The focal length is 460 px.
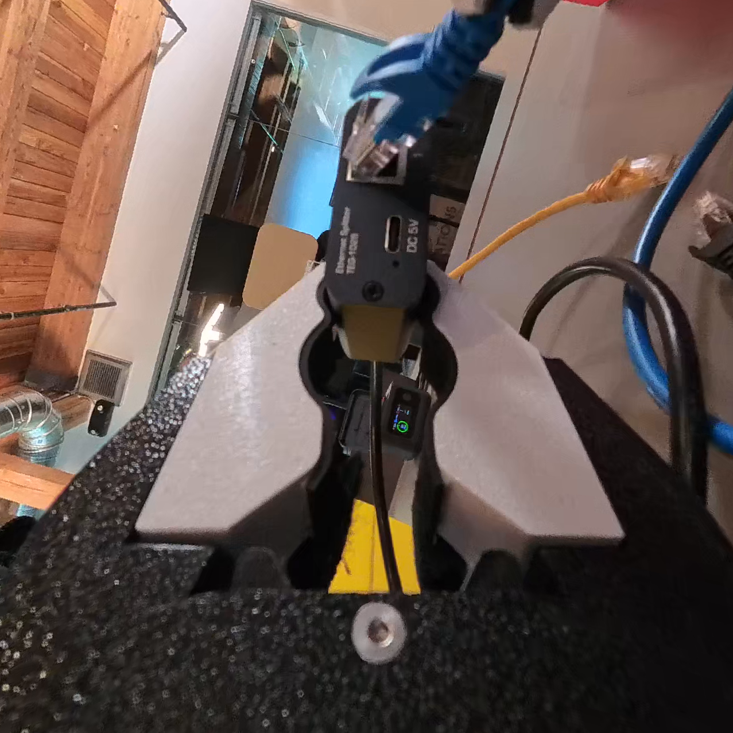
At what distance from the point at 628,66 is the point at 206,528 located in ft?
1.011

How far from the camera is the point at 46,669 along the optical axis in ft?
0.180

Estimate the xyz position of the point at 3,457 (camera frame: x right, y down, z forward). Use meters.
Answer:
(-2.306, 0.530, 3.071)

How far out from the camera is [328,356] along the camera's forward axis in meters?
0.107

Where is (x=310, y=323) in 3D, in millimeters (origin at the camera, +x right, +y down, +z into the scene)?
(-13, -11, 104)

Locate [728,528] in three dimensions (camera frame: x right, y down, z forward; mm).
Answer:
(89, 38, 119)

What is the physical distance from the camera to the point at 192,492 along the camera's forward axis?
0.234 ft

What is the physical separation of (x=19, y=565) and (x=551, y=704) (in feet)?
0.211

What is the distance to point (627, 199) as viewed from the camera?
0.662 ft

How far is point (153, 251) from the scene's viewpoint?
3.973 metres

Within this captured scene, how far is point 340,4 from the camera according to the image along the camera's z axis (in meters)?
3.544

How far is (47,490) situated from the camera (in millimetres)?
2988

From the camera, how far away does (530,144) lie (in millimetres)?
410

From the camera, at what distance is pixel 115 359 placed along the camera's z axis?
416.9cm

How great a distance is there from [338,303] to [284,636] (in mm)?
59
